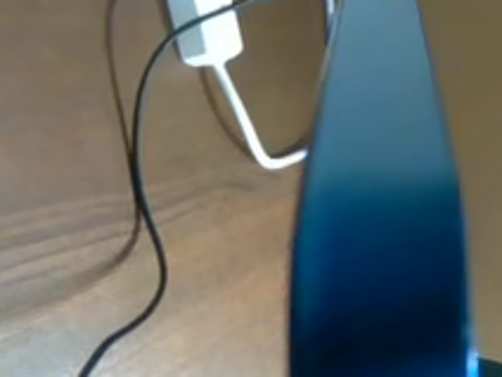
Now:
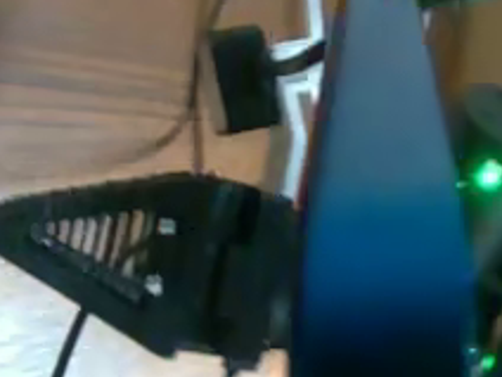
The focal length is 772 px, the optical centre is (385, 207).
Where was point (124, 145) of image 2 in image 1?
[104, 270]
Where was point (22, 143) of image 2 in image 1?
[15, 300]
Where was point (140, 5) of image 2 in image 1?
[74, 146]
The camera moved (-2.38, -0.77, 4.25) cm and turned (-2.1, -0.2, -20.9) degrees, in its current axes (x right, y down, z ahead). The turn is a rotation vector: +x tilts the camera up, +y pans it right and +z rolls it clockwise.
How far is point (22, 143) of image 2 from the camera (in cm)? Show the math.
In image 1: (15, 300)
Lens distortion: small
With the camera's turn undone = (15, 300) rotated by (2.1, 0.2, 20.9) degrees = (15, 135)
Parallax in y = 135 - 143 = -8 px, too small to triangulate
Depth ~ 35.9 cm
